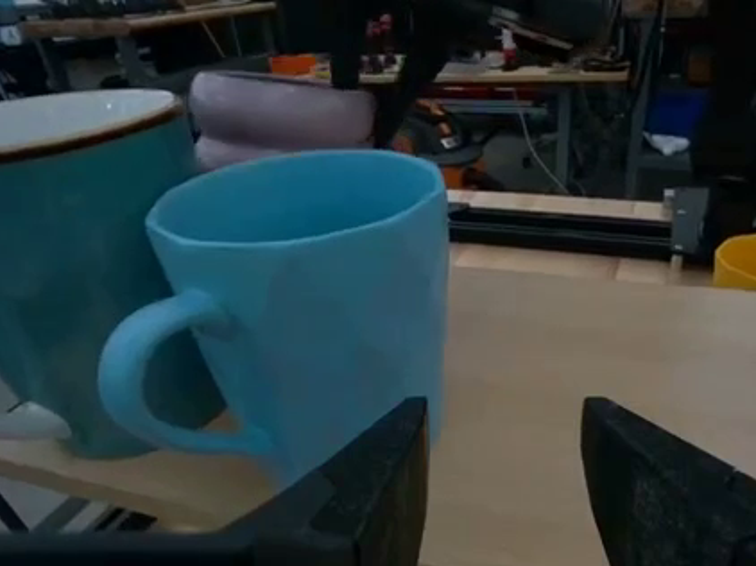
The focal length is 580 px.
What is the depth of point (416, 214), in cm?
15.7
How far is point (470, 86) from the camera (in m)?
2.895
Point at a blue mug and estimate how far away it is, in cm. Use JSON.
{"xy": [317, 314], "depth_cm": 15.5}
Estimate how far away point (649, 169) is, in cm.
249.6
